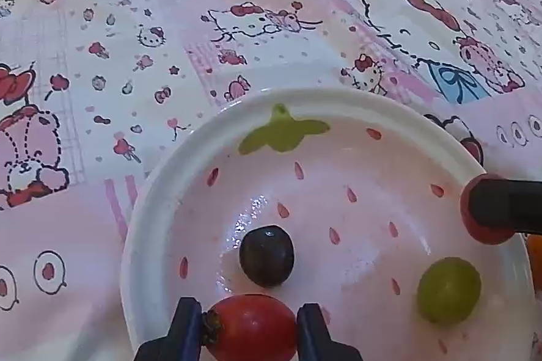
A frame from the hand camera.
If a spotlight crossed the photo starting at the left edge, would it light the green grape located at <448, 289> before or after lighting the centre? After
If this photo were mirrored by mistake, on which side of the red cherry tomato located at <253, 333> would the green grape located at <448, 289> appear, left or right? Left
Which is nearer to bumping into the bottom border of the picture: the dark grape located at <267, 255> or the red cherry tomato located at <253, 333>? The red cherry tomato
